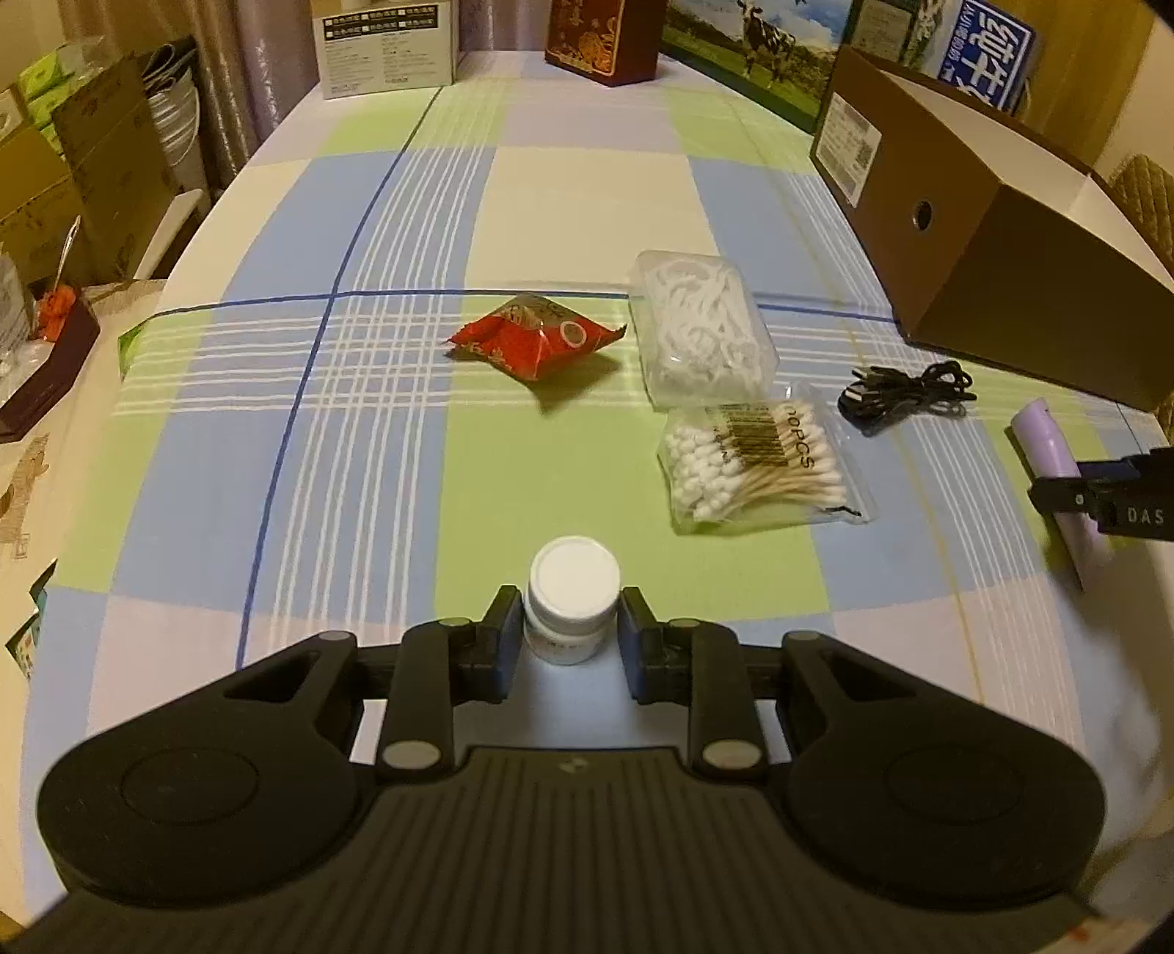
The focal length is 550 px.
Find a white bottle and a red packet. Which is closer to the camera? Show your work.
White bottle: pixel (572, 591), depth ≈ 12.7 cm
Red packet: pixel (532, 336), depth ≈ 22.0 cm
Depths: 12.7 < 22.0
Closer: white bottle
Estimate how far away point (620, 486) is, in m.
0.21
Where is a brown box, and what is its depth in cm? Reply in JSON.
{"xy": [609, 41], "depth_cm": 40.6}
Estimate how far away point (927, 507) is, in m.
0.22
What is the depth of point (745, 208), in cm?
33.7
